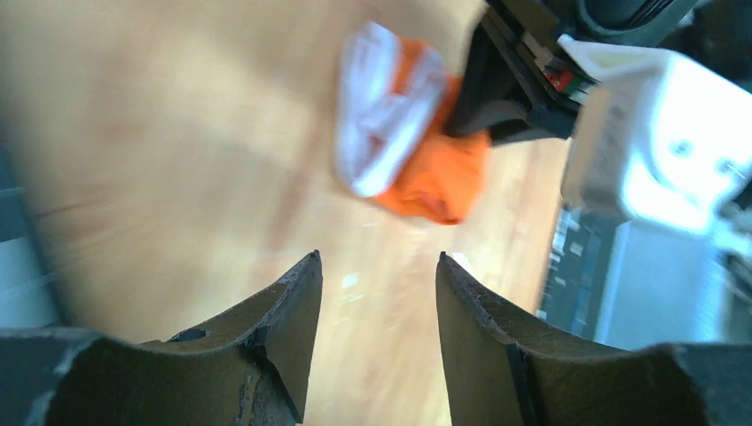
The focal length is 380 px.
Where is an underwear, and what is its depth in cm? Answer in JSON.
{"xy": [408, 168], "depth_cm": 26.1}
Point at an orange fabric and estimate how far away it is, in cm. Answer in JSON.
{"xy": [434, 190], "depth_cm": 25.6}
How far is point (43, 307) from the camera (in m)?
0.157
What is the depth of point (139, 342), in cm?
18.8
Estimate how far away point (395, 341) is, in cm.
27.6
